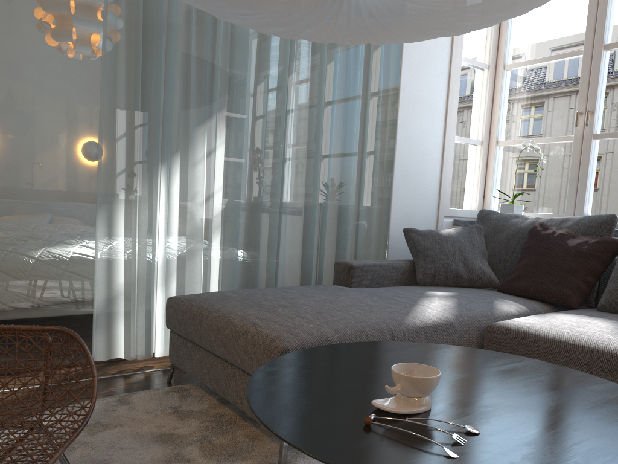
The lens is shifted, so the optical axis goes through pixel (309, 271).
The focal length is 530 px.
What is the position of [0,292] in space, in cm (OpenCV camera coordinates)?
(-126, 8, 218)

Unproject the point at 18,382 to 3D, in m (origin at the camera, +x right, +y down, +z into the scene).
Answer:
(-1.23, 0.47, 2.26)

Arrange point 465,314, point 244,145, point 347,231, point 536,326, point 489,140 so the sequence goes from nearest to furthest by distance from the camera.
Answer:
point 536,326
point 465,314
point 244,145
point 347,231
point 489,140

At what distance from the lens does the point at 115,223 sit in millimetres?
2413

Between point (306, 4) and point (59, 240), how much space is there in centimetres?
141

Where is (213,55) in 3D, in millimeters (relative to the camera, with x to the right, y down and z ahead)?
(-460, -1050, 2585)

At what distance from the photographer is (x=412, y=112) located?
3.42 metres

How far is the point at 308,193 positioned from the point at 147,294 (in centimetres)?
106

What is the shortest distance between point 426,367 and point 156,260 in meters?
1.81

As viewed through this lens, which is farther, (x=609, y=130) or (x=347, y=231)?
(x=609, y=130)

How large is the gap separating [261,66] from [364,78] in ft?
2.32

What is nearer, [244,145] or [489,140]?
[244,145]

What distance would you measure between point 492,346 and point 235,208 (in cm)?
142

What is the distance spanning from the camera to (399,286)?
3.02 meters

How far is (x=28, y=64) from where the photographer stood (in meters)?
2.13

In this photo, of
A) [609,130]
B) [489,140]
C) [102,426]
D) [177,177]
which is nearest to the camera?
[102,426]

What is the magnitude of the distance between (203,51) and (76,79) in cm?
62

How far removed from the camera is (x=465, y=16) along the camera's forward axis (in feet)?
5.48

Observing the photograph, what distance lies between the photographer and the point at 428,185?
360cm

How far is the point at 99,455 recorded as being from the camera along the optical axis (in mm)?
1702

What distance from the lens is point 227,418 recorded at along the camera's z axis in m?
2.06

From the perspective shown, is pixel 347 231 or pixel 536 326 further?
pixel 347 231

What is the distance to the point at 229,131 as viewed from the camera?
2684 mm
